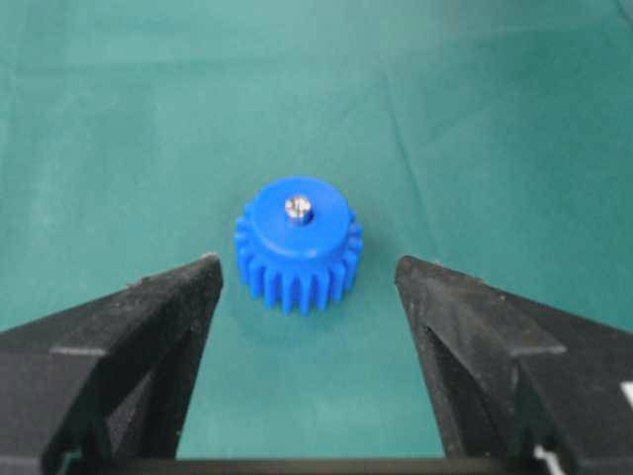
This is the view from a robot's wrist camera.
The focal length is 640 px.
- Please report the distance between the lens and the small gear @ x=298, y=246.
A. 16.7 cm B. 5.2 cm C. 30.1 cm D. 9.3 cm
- C
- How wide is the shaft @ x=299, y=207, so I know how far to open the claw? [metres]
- 0.013 m
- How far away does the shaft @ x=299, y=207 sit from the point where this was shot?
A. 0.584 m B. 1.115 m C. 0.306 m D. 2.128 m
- C
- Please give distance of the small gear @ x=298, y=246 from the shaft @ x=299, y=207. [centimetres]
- 1.9 cm
